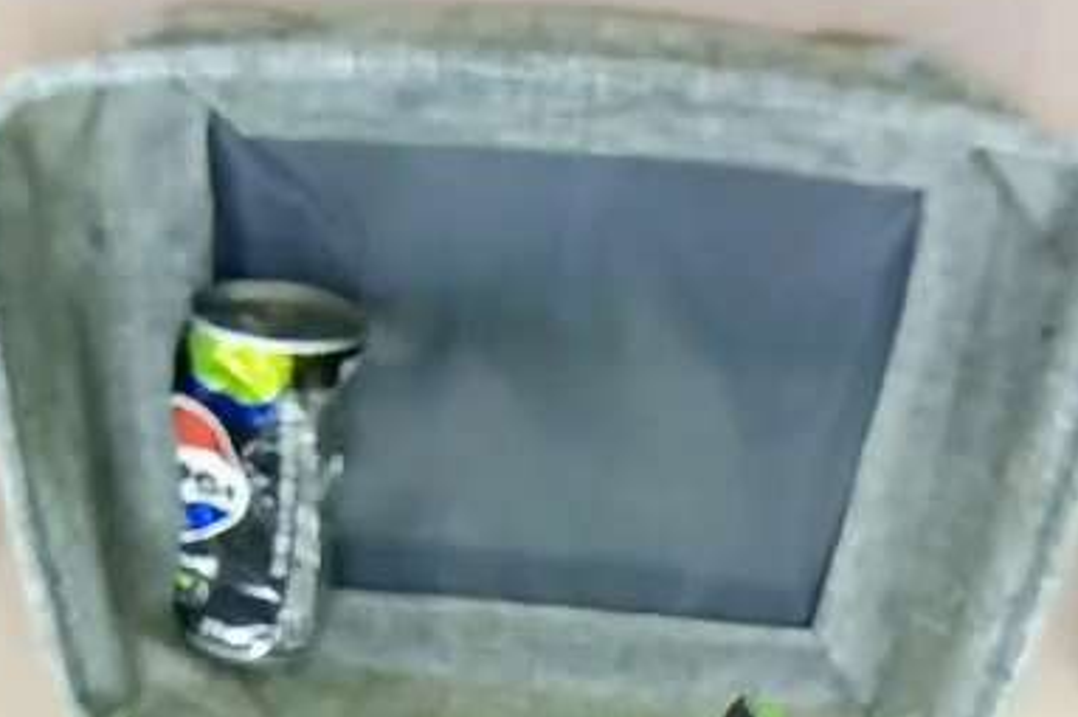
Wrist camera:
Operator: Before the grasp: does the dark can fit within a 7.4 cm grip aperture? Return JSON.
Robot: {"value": true}
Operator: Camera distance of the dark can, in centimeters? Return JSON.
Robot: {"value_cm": 26.3}
